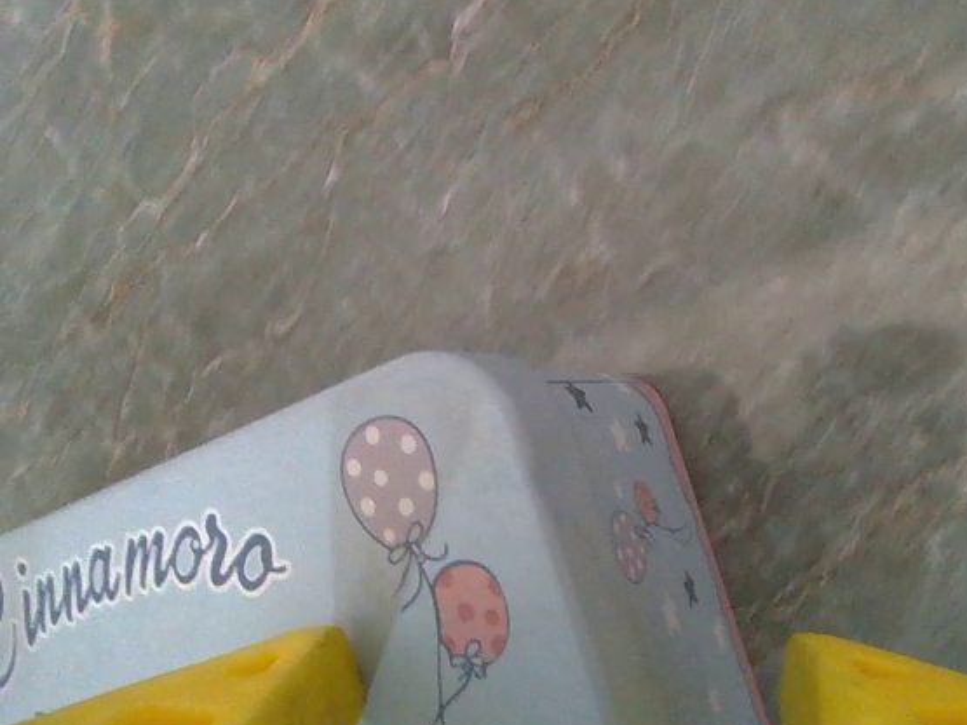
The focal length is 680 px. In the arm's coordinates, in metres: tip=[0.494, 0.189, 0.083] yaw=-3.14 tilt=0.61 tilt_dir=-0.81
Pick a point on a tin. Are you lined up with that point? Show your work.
Tin: pixel (507, 521)
Spot straight below the gripper: (567, 665)
Error right in the image ≈ -0.003 m
Error up in the image ≈ 0.022 m
Image right, in the arm's axes = (cos(yaw), sin(yaw)) = (cos(-3.14), sin(-3.14)) = (-1.000, -0.002)
Image up, in the arm's axes = (-sin(yaw), cos(yaw)) = (0.002, -1.000)
Move = error right × image right + error up × image up = -0.003 × (-1.000, -0.002) + 0.022 × (0.002, -1.000) = (0.003, -0.022) m
New position = tip + move = (0.494, 0.189) + (0.003, -0.022) = (0.497, 0.167) m
Distance to move = √(0.003² + (-0.022)²) = 0.022 m
Lined up (within 0.02 m)? 0.022 ≥ 0.02, so no
